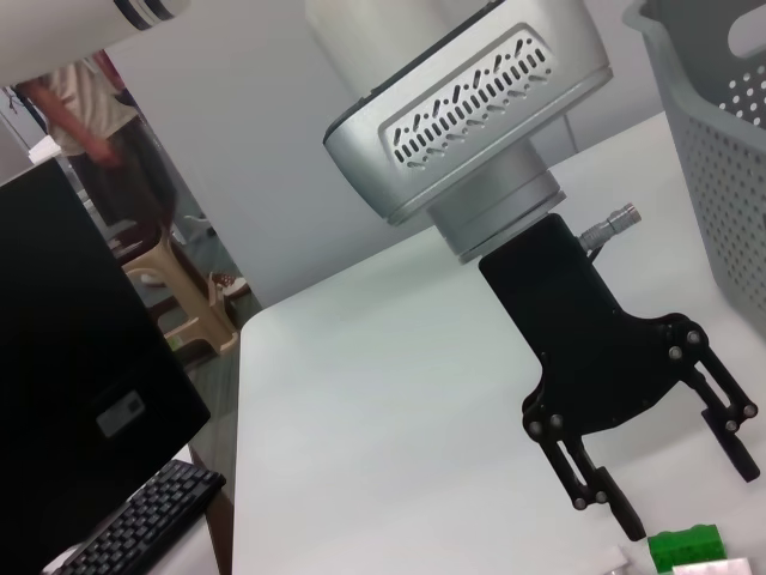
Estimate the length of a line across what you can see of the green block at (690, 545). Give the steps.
Physical size ≈ 3.1 cm
Edges: (651, 555), (721, 539)
Apparent size = √((721 − 651)² + (555 − 539)²) = 72 px
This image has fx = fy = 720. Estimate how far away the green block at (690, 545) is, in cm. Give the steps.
Depth = focal length × physical size ÷ apparent size = 720 × 3.1 ÷ 72 = 31.0 cm
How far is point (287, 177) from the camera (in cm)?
75.8
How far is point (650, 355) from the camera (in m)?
0.320
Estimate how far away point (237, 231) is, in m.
0.780
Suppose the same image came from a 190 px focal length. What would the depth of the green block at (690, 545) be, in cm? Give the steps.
Depth = focal length × physical size ÷ apparent size = 190 × 3.1 ÷ 72 = 8.2 cm
